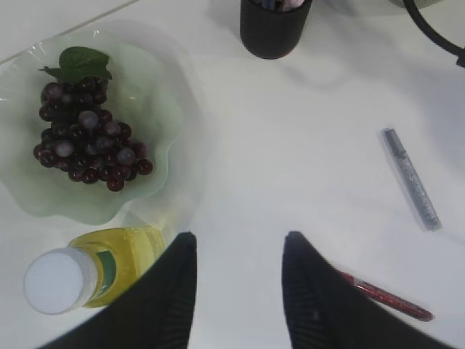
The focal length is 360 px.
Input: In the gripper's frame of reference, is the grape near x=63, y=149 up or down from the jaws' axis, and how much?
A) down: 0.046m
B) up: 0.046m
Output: A
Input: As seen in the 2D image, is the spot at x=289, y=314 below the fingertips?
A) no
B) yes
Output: B
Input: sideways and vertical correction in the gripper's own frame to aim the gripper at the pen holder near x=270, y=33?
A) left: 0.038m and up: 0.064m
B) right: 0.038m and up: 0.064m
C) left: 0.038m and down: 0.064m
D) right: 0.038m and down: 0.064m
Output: B
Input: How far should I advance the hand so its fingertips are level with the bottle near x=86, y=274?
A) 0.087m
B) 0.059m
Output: A
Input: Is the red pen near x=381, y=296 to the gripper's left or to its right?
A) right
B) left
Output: A
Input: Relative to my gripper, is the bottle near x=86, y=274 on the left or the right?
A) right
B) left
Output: B
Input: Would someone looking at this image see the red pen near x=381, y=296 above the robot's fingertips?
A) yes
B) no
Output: B
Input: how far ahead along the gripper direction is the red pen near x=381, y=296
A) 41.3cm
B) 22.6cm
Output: B
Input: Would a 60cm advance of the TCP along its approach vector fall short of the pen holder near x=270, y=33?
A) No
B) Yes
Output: A
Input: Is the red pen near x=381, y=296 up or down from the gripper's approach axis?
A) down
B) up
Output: A
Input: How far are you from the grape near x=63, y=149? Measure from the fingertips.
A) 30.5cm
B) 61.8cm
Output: A
